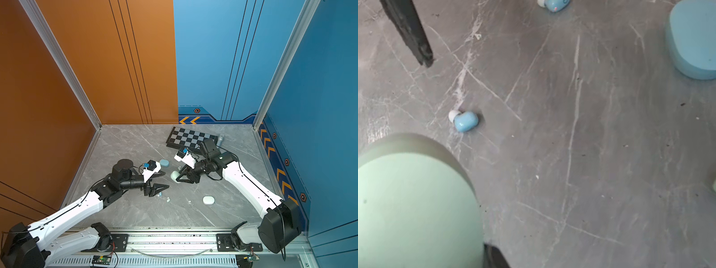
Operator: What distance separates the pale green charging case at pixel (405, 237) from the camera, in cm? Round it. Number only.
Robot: 8
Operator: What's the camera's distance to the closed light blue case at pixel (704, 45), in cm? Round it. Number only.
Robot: 31
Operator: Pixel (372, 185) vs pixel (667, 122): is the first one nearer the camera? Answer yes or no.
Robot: Yes.
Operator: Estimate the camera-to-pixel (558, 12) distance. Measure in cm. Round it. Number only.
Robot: 35
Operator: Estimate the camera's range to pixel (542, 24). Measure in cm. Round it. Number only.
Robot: 35
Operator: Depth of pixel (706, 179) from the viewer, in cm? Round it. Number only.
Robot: 31
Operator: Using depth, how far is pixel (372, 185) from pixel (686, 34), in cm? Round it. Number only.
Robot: 29
